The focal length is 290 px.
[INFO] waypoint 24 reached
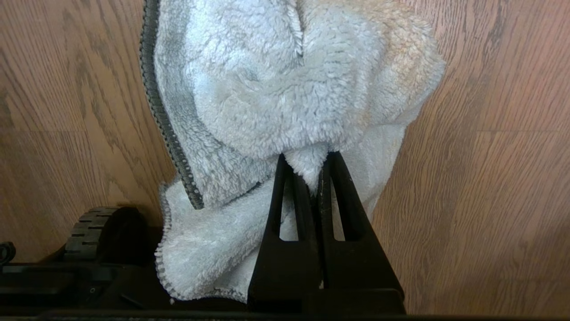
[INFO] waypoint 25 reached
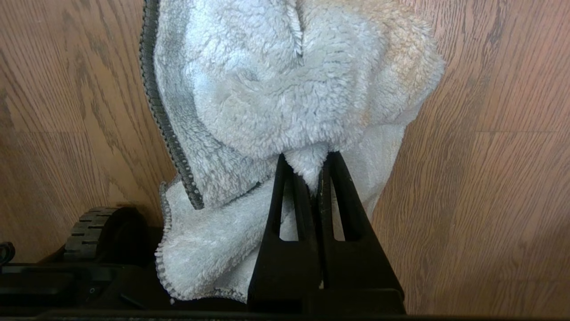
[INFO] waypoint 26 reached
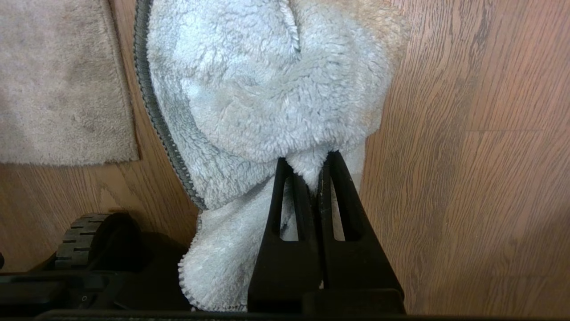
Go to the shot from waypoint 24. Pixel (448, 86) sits 0.401 meters from the camera.
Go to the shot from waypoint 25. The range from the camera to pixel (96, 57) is 0.419 meters.
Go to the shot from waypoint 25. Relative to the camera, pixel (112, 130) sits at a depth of 0.467 meters.
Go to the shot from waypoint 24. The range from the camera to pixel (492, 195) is 0.479 meters.
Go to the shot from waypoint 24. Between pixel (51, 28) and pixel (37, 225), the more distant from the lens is pixel (37, 225).
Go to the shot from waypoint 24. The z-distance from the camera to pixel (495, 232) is 0.513 meters.
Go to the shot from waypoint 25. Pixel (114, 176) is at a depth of 0.504 meters.
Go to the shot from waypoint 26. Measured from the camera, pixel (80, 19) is 0.391 meters away.
